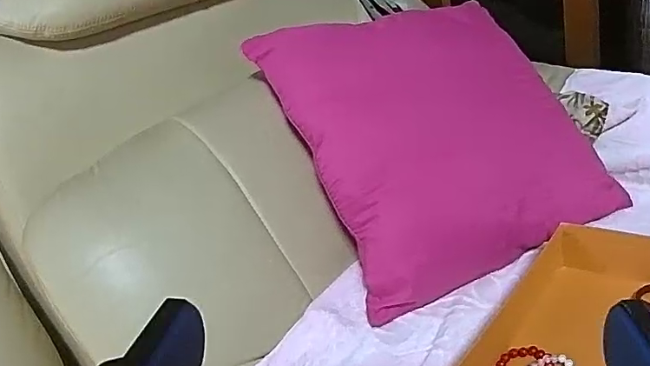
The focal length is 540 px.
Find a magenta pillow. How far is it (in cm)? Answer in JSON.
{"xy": [450, 163], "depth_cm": 58.4}
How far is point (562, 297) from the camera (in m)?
0.541
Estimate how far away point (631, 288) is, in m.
0.528
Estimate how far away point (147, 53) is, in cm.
62.7
